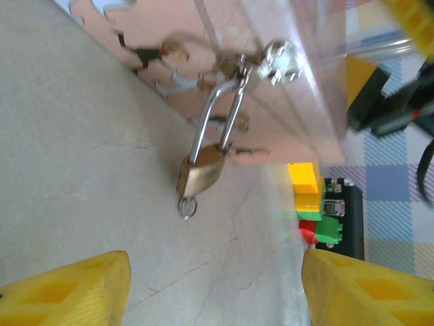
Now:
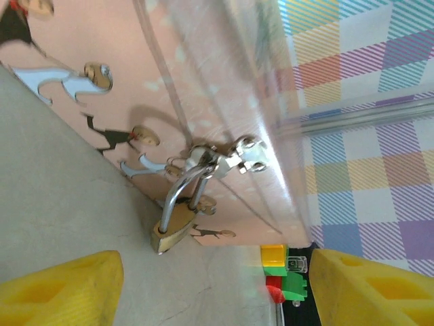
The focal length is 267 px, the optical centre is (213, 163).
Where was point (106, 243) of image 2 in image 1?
[120, 208]
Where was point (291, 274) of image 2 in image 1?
[326, 219]
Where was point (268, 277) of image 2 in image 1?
[301, 221]
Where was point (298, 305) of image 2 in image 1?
[331, 246]
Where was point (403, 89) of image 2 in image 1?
out of view
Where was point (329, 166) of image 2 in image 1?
hidden
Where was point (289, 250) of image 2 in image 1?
[326, 193]
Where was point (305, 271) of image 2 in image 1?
[342, 214]
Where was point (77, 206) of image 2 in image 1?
[82, 175]
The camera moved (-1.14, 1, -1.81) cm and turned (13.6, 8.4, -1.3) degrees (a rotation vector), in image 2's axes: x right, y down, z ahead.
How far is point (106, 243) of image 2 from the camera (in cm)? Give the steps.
Match in image 1: (120, 208)
Lens distortion: small
Without the rotation = (120, 208) rotated by (-13.6, -8.4, 1.3) degrees = (62, 280)
Shift in x = 62 - 106 = -44 px
Pixels from centre = 62 - 213 = -151 px
Depth = (focal length * move right - pixels from centre * move ahead) / shift = (267 * (-1.14) - (-151) * (-1.81)) / (-44) = (-304.38 - 273.31) / (-44) = -577.69 / (-44) = 13.1 cm
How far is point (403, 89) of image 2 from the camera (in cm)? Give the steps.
Match in image 1: out of view, so can't triangulate
Depth by eye: about 66.9 cm
